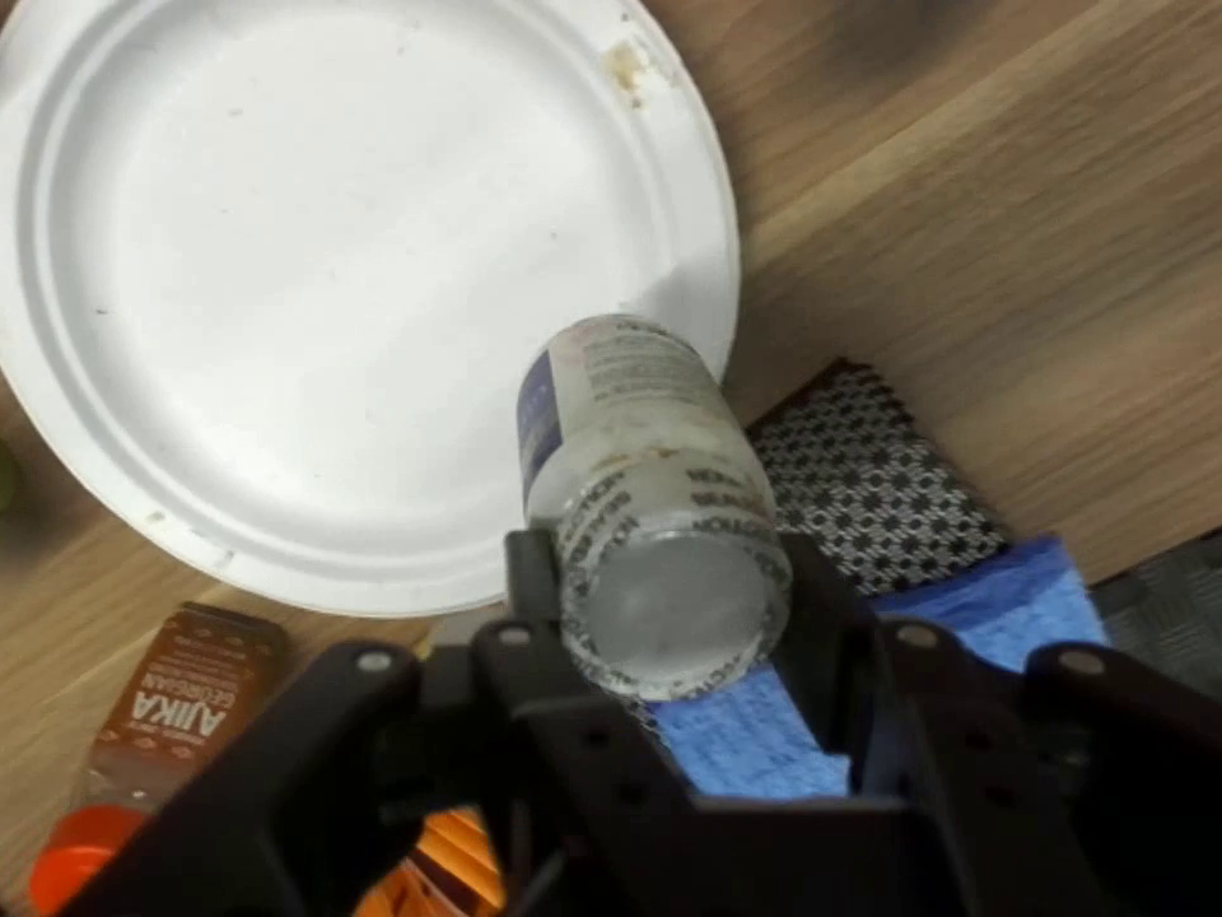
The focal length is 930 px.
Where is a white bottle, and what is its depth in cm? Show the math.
Location: (648, 409)
Edge pixels: (555, 535), (762, 469)
Size in the image = sqrt((762 - 555)^2 + (535 - 469)^2) = 217 px
Actual size ≈ 3.8 cm
Depth = focal length * actual size / size in the image = 930 * 3.8 / 217 = 16.3 cm
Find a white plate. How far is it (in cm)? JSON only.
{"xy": [309, 256], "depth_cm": 27.9}
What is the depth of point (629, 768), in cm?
9.2
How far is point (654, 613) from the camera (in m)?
0.150
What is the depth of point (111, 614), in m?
0.350
